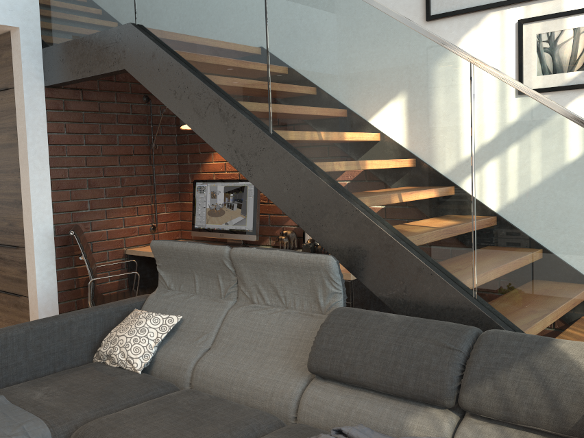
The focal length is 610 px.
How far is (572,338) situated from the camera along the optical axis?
2.24 m

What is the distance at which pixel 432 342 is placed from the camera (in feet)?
7.39

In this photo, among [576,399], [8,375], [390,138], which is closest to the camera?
[576,399]

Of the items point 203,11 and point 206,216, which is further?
point 206,216

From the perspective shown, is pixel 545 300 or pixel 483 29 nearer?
pixel 545 300

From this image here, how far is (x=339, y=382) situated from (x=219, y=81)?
5.59 feet

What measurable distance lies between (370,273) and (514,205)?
69 cm

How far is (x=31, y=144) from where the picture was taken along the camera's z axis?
4.24 metres

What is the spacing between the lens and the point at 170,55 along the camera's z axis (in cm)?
342

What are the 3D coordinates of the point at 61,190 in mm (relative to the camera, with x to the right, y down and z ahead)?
(-1705, -208, 4446)

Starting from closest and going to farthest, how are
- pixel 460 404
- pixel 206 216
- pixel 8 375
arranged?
pixel 460 404 < pixel 8 375 < pixel 206 216

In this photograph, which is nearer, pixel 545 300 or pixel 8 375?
pixel 545 300

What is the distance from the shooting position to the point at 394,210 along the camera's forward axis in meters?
2.65

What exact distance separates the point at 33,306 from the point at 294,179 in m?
2.51

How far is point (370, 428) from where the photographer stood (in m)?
2.25

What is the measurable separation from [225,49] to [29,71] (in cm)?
181

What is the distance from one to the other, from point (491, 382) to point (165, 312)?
1833 mm

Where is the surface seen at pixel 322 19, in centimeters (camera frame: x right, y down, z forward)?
(14, -92, 280)

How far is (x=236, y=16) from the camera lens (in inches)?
123

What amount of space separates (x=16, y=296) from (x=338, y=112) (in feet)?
9.96

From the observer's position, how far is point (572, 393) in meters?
1.90

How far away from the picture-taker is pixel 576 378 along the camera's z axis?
1.92 m

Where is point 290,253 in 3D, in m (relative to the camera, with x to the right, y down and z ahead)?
(-0.01, 0.16, 2.80)
